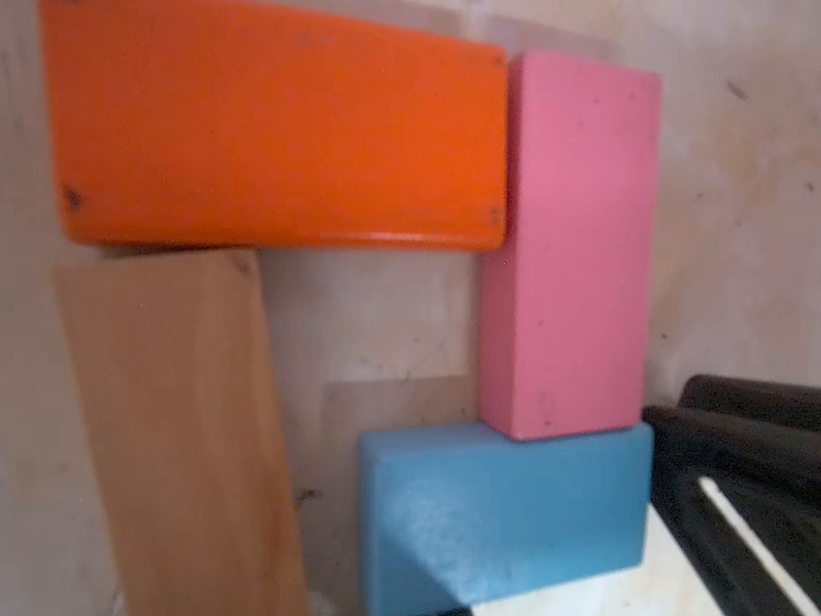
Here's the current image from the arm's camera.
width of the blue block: 2.8 cm
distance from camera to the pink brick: 8.3 cm
